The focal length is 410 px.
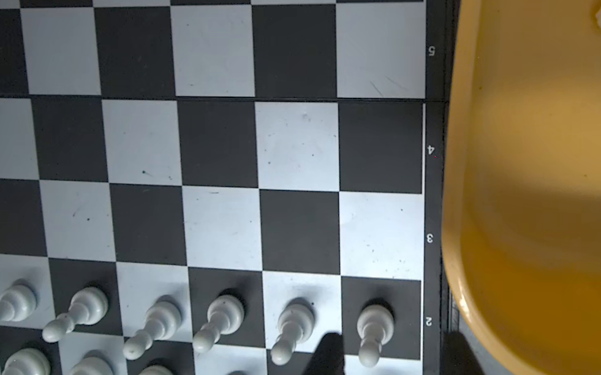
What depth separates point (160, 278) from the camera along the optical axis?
21.8cm

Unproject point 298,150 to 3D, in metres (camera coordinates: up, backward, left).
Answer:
(0.016, -0.180, 0.000)

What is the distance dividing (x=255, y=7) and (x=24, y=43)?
0.357 ft

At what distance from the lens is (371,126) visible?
16.7 centimetres

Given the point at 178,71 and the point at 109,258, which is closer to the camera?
the point at 178,71

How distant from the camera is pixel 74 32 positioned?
0.199 meters

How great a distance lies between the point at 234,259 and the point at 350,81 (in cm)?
9.2

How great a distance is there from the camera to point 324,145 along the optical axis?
0.575ft

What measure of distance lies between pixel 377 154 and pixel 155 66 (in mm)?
102

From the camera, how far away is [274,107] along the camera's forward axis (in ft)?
0.584

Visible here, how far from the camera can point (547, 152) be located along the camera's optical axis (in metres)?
0.160

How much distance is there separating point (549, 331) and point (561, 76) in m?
0.094

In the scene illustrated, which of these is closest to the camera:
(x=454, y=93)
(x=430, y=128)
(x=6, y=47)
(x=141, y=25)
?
(x=454, y=93)

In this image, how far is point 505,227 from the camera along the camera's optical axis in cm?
17.3

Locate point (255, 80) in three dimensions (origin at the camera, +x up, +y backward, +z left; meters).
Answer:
(0.043, -0.178, 0.018)

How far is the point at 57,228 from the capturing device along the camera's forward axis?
229 millimetres

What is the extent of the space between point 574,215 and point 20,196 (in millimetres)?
255

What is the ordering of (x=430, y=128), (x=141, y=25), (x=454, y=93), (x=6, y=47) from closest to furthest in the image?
(x=454, y=93) < (x=430, y=128) < (x=141, y=25) < (x=6, y=47)

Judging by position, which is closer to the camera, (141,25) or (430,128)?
(430,128)

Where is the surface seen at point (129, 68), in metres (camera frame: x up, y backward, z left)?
(0.050, -0.195, 0.072)

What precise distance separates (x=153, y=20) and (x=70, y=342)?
154 millimetres

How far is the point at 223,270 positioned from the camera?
20.6 cm

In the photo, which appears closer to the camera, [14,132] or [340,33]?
[340,33]
